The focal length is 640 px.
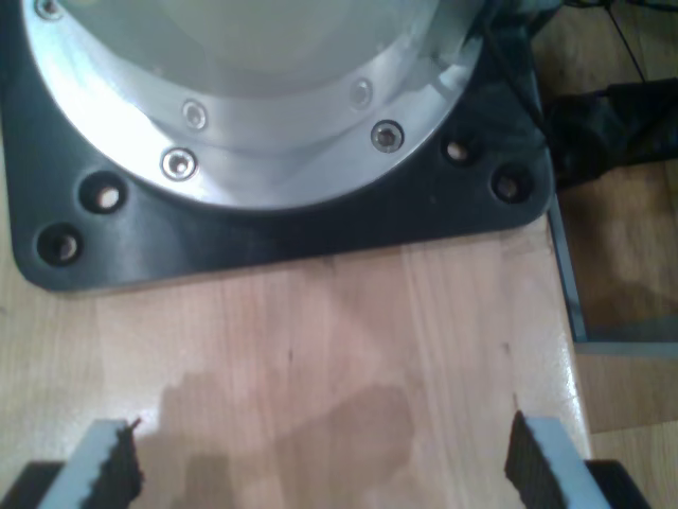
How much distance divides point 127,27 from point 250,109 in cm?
3.3

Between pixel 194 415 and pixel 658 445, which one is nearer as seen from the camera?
pixel 194 415

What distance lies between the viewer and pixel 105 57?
0.159m

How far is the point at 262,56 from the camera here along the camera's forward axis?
0.148 metres

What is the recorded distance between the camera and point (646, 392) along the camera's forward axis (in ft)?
3.182

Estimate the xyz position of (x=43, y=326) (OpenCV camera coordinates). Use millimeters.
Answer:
(-79, 18, 173)

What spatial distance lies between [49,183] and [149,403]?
6.4 centimetres

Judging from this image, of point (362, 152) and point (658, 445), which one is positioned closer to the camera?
point (362, 152)

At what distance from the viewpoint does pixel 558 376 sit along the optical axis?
180 mm

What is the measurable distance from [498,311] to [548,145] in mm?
49

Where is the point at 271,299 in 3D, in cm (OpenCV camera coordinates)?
(-1.9, 1.1, 17.8)

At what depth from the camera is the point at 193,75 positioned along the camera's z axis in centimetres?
15.5

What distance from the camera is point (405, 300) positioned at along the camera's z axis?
0.180 metres

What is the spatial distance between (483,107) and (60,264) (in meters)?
0.123

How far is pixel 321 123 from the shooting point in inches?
6.44

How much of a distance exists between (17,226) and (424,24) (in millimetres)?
116

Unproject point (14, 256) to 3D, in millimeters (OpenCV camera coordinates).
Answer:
(-85, -1, 169)

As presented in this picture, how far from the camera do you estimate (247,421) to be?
0.173 m

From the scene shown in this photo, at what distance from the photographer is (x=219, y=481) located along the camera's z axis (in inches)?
6.74

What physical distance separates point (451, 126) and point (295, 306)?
0.067m
